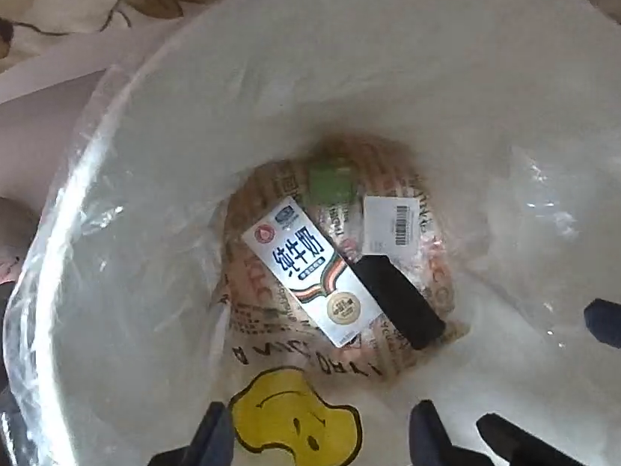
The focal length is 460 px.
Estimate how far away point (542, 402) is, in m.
0.24
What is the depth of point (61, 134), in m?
0.32
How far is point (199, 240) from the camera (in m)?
0.25
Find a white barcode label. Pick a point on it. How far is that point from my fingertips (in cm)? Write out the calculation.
Where the fingertips would meet: pixel (324, 421), depth ≈ 13.1 cm
White barcode label: pixel (388, 218), depth ≈ 32.2 cm
Ahead = object depth - fingertip depth = 32.2 - 13.1 = 19.1 cm
Right of the fingertips ≈ 4.5 cm
Down from the fingertips ≈ -9.5 cm
Straight-line distance = √(ahead² + right² + down²) = √(19.1² + 4.5² + (-9.5)²) = 21.8 cm
